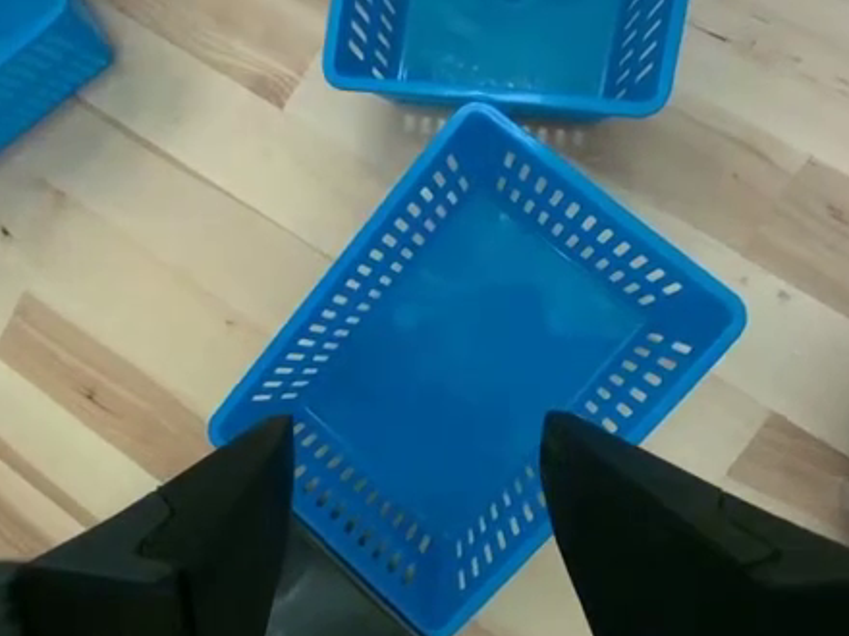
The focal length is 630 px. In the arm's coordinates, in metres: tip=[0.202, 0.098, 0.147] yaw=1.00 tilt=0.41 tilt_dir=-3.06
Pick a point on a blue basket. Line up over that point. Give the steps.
Blue basket: pixel (481, 359)
Where the gripper would land: (485, 363)
Offset right in the image ≈ -0.001 m
Offset up in the image ≈ 0.002 m
Image right, in the arm's axes = (cos(yaw), sin(yaw)) = (cos(1.00), sin(1.00)) = (0.540, 0.841)
Image up, in the arm's axes = (-sin(yaw), cos(yaw)) = (-0.841, 0.540)
Move = offset right × image right + offset up × image up = -0.001 × (0.540, 0.841) + 0.002 × (-0.841, 0.540) = (-0.002, 0.000) m
New position = tip + move = (0.202, 0.098) + (-0.002, 0.000) = (0.200, 0.098) m
Length of the move = √((-0.002)² + 0.000²) = 0.002 m
Lined up before moving (within 0.02 m)? 0.002 < 0.02, so yes
